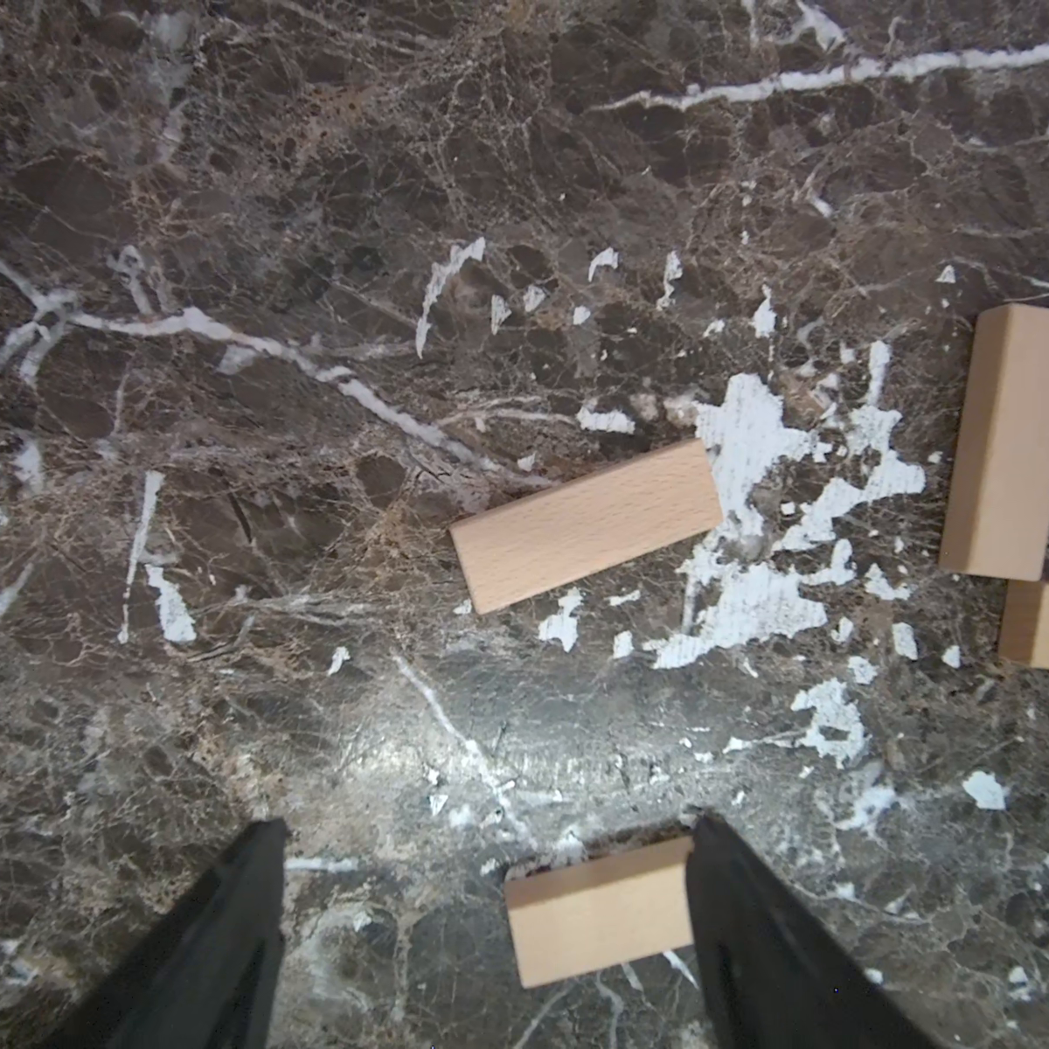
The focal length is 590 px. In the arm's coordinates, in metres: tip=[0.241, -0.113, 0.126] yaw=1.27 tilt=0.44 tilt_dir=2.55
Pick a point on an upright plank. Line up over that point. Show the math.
Upright plank: pixel (1010, 444)
Spot straight below the gripper: (444, 659)
Gap right in the picture ~ 0.200 m
Gap up in the picture ~ 0.071 m
Picture right, in the arm's axes = (cos(yaw), sin(yaw)) = (cos(1.27), sin(1.27)) = (0.296, 0.955)
Picture up, in the arm's axes = (-sin(yaw), cos(yaw)) = (-0.955, 0.296)
Move = gap right * picture right + gap up * picture up = 0.200 * (0.296, 0.955) + 0.071 * (-0.955, 0.296) = (-0.009, 0.212) m
Target = tip + move = (0.241, -0.113) + (-0.009, 0.212) = (0.232, 0.099) m
Distance to move = sqrt((-0.009)**2 + 0.212**2) = 0.212 m
Lined up before the move (within 0.02 m)? 0.212 >= 0.02, so no
